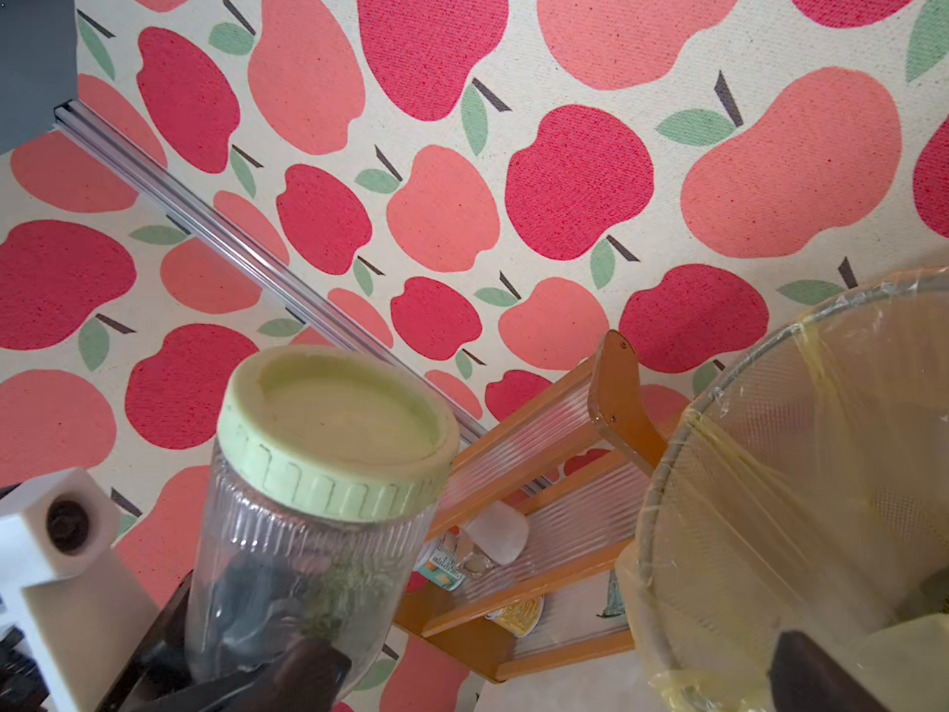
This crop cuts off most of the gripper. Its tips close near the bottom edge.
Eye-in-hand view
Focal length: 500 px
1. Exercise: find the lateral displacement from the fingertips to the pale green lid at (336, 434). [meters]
Left by 0.072 meters.
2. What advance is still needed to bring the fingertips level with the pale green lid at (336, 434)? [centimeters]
About 7.9 centimeters.
